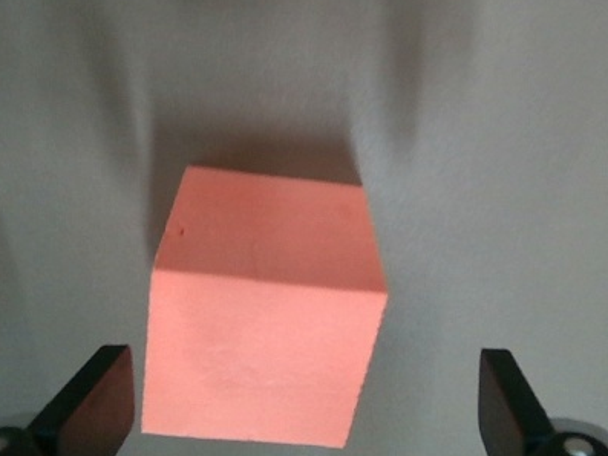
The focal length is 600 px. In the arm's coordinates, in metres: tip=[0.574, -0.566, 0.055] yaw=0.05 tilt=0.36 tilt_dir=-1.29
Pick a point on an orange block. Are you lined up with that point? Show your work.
Orange block: pixel (265, 305)
Going straight down, the gripper lands at: (306, 380)
Error right in the picture ≈ -0.009 m
Error up in the picture ≈ 0.027 m
Picture right, in the arm's axes = (cos(yaw), sin(yaw)) = (cos(0.05), sin(0.05)) = (0.999, 0.050)
Picture up, in the arm's axes = (-sin(yaw), cos(yaw)) = (-0.050, 0.999)
Move = error right * picture right + error up * picture up = -0.009 * (0.999, 0.050) + 0.027 * (-0.050, 0.999) = (-0.010, 0.027) m
Target = tip + move = (0.574, -0.566) + (-0.010, 0.027) = (0.564, -0.539) m
Distance to move = sqrt((-0.010)^2 + 0.027^2) = 0.029 m
Lined up (within 0.02 m)? 0.029 >= 0.02, so no
